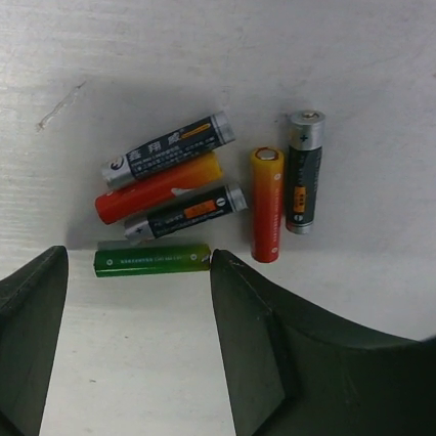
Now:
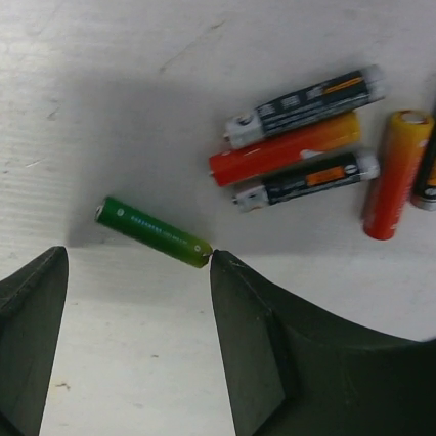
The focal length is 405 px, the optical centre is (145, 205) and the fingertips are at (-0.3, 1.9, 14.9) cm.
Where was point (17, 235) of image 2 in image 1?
out of view
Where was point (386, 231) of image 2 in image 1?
[269, 255]
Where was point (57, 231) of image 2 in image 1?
out of view
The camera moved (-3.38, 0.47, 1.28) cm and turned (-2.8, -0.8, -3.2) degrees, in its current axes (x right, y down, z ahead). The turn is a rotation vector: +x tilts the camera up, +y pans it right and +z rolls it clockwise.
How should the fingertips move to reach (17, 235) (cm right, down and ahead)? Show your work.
In image 1: out of view, so can't triangulate
Depth by eye ≈ 15.4 cm
Right of the camera = (x - centre x) × depth / focal length = (17 - 145) × 15.4 / 405 = -4.9 cm
Down from the camera = (y - centre y) × depth / focal length = (235 - 205) × 15.4 / 405 = 1.1 cm
Offset = (right, down, depth) - fingertips = (-4.9, 1.1, 15.4) - (-0.3, 1.9, 14.9) = (-4.6, -0.8, 0.5) cm
Between the fingers? maybe
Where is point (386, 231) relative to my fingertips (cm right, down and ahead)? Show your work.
In image 1: (269, 255)
Lens distortion: small
Corrected for the turn = (269, 255) rotated by (2.8, 0.8, 3.2) degrees = (272, 242)
Shift in x = 272 - 386 = -114 px
Pixels from centre = 272 - 145 = 127 px
Depth = (focal length × move right - pixels from centre × move ahead) / shift = (405 × (-3.38) - 127 × 1.28) / (-114) = (-1368.9 - 162.56) / (-114) = -1531.46 / (-114) = 13.4 cm
Right of the camera = (x - centre x) × depth / focal length = (386 - 145) × 13.4 / 405 = 8.0 cm
Down from the camera = (y - centre y) × depth / focal length = (231 - 205) × 13.4 / 405 = 0.9 cm
Offset = (right, down, depth) - fingertips = (8.0, 0.9, 13.4) - (-0.3, 1.9, 14.9) = (8.3, -1.0, -1.5) cm
Between the fingers? no
